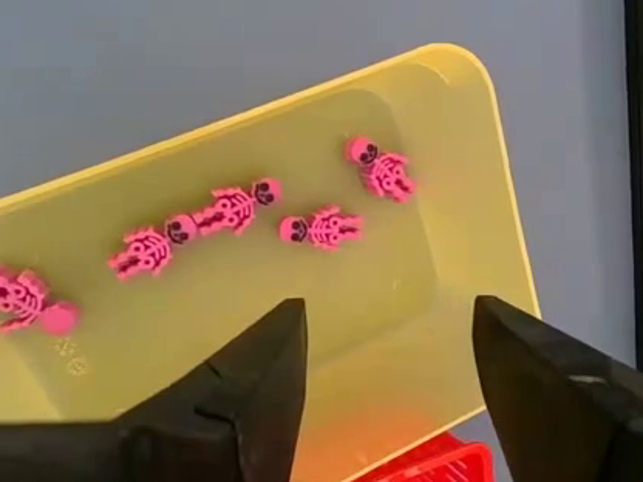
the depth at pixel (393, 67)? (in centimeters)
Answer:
around 14.9 cm
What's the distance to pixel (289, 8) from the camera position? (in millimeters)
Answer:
around 192 mm
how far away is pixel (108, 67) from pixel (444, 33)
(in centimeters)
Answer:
around 13.4 cm
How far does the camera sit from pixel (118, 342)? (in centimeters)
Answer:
around 20.1 cm
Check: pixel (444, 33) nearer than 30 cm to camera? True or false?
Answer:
true
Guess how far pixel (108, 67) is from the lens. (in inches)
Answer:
around 7.1 in
